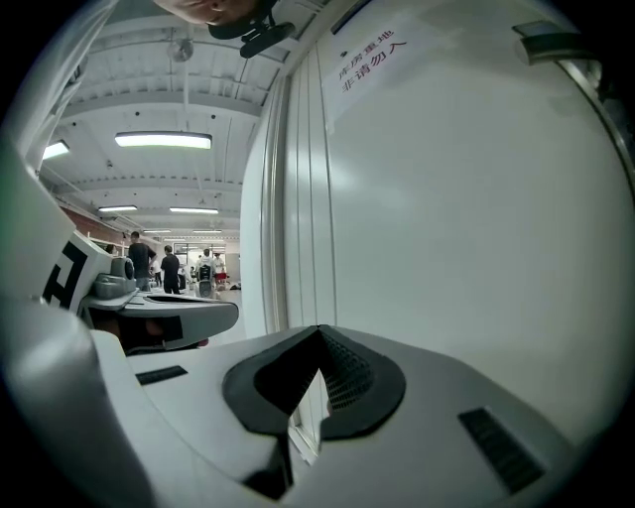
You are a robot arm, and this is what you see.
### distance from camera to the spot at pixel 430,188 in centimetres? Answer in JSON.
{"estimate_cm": 14}

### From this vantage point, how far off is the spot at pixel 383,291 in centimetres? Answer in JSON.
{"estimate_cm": 20}

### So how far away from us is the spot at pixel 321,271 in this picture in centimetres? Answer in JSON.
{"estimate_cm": 32}

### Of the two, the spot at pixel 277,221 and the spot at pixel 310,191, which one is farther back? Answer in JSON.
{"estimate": "spot at pixel 277,221"}

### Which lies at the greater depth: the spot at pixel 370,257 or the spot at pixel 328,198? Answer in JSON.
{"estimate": "spot at pixel 328,198"}

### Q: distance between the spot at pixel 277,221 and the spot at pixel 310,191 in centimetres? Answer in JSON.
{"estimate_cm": 22}

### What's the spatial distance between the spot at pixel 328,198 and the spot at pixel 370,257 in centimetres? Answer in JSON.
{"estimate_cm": 16}

